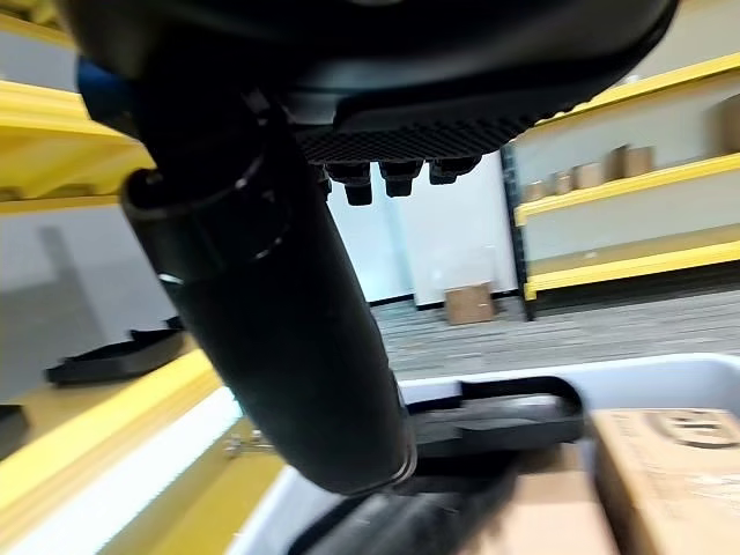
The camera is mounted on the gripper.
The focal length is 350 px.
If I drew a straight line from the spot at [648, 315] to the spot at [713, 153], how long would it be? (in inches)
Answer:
31in
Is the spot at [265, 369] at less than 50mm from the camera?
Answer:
Nope
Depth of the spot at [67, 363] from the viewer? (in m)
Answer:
0.59m
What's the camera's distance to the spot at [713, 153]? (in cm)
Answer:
150cm
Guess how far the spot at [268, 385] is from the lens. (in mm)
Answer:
69mm
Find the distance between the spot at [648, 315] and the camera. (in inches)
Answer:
56in
